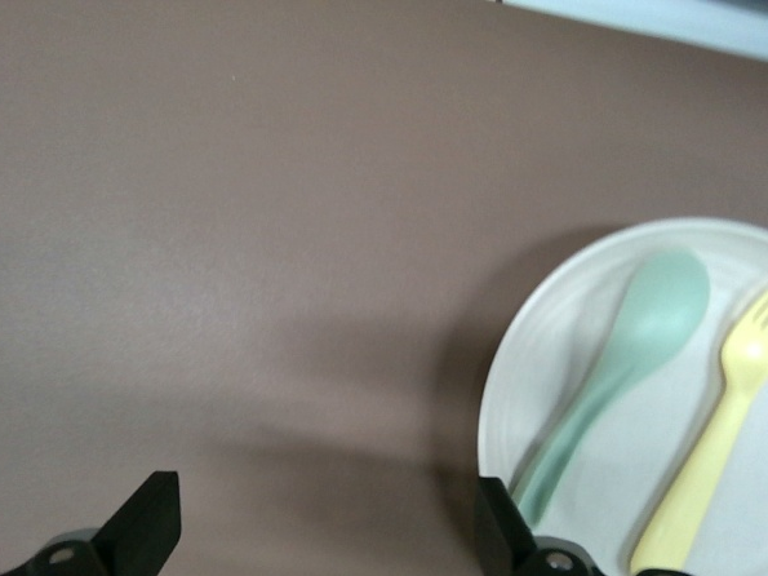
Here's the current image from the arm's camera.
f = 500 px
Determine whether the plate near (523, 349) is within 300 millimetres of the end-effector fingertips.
yes
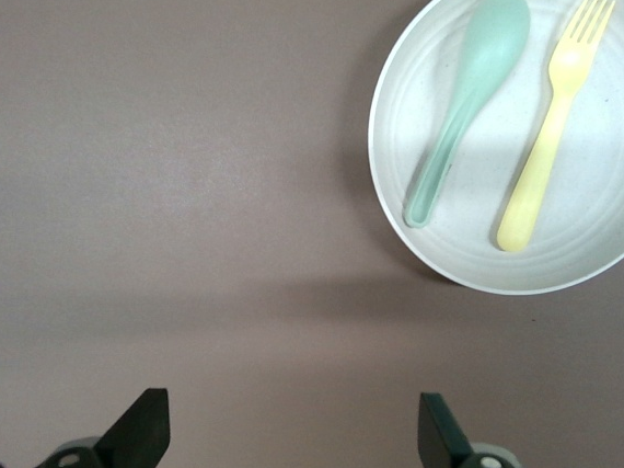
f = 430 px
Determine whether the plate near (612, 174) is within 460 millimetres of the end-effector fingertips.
yes
